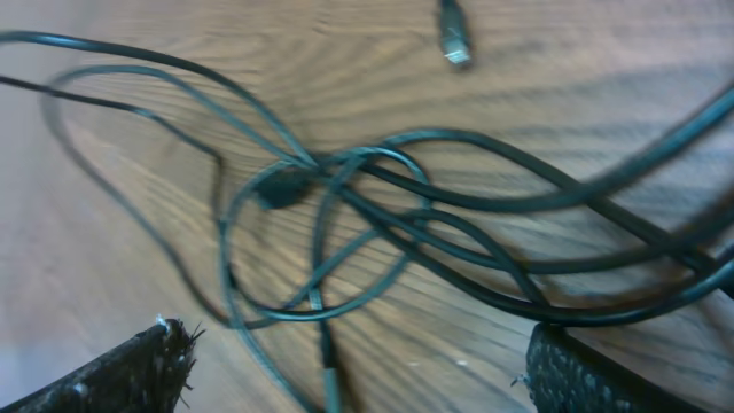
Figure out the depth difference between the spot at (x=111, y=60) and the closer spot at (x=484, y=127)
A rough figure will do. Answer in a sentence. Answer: Relative to the spot at (x=484, y=127), the spot at (x=111, y=60) is further back by 30 centimeters.
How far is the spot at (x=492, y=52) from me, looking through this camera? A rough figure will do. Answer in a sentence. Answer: The distance between the lens and the spot at (x=492, y=52) is 15 centimeters.
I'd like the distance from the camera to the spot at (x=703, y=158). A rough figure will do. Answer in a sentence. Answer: The scene depth at the spot at (x=703, y=158) is 11 centimeters.
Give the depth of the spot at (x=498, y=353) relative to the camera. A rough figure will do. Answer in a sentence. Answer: Relative to the camera, the spot at (x=498, y=353) sits at a depth of 13 centimeters.
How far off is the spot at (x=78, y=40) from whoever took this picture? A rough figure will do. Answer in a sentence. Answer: The spot at (x=78, y=40) sits 54 centimeters from the camera.
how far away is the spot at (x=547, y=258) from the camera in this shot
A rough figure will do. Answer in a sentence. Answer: Looking through the camera, the spot at (x=547, y=258) is about 12 centimeters away.
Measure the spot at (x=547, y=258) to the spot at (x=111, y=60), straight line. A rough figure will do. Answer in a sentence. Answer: In the real scene, the spot at (x=547, y=258) and the spot at (x=111, y=60) are separated by 53 centimeters, point to point.
